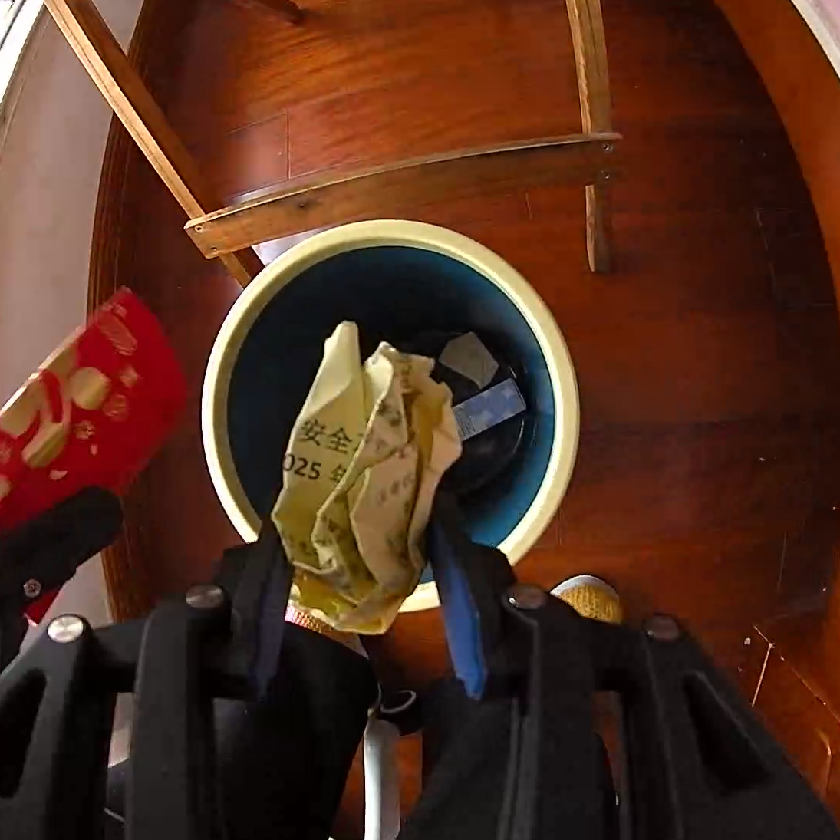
Can I get the width of the yellow paper at (373, 444)? (Unit: millimetres) Reply in plain English. I'd say 35 mm.
As seen in the photo, which lies farther from the camera: the round waste bin at (406, 281) or the yellow paper at (373, 444)? Reply in plain English. Looks like the round waste bin.
Not the pixel distance, the real one: how far is the red wrapper at (57, 454) from the yellow paper at (373, 444)? (Unit: millimetres) Reply in plain English. About 81 mm apart.
